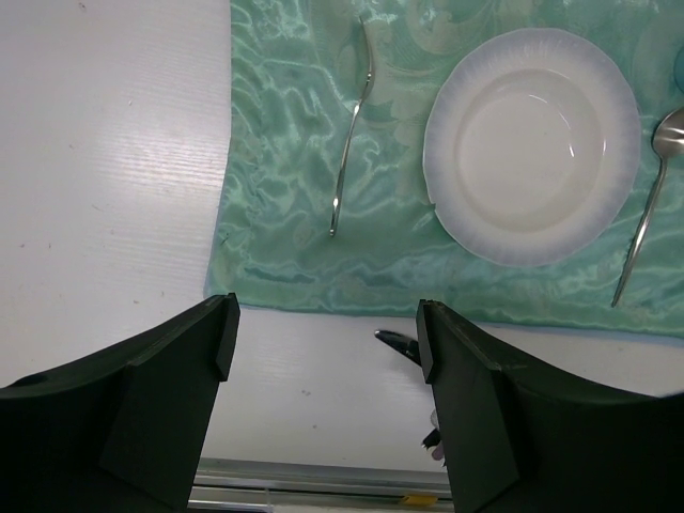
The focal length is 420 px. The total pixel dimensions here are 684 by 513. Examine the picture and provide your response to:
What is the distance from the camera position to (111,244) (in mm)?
384

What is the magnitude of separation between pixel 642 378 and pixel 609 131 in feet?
0.939

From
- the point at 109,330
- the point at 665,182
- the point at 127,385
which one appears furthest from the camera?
the point at 665,182

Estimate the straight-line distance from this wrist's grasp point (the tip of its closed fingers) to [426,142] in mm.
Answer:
259

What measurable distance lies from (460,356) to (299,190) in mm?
303

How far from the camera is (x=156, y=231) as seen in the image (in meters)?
0.386

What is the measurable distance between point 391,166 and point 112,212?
0.259 m

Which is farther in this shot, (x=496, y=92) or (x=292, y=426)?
(x=292, y=426)

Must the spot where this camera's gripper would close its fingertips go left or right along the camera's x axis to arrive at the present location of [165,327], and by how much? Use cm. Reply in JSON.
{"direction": "left", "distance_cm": 4.1}

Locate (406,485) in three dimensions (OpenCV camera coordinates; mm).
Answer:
(72, 253, 468)

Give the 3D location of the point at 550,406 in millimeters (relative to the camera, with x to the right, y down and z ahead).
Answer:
(30, 21, 60)

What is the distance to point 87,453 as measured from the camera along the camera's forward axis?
6.9 cm

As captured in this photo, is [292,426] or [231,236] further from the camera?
[292,426]

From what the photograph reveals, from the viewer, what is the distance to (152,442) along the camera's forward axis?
0.092 metres

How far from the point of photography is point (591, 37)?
1.299ft

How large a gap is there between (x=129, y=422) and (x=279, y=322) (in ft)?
1.097

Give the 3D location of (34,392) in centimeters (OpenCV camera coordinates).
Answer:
(-4.7, 2.0, 6.4)

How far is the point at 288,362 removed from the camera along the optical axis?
0.425 m

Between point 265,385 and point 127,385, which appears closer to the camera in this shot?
point 127,385

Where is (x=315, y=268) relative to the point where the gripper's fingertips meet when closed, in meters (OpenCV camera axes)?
(-0.019, -0.009, 0.251)

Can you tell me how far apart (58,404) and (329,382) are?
0.387 meters

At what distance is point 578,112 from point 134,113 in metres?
0.406

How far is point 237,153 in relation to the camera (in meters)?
0.378

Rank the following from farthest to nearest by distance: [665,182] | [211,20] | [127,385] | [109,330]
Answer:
[665,182]
[109,330]
[211,20]
[127,385]

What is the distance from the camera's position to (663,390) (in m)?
0.481

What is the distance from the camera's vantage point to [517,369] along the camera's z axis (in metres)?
0.085

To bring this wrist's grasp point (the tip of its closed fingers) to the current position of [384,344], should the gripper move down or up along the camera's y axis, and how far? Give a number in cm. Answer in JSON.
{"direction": "down", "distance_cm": 7.0}
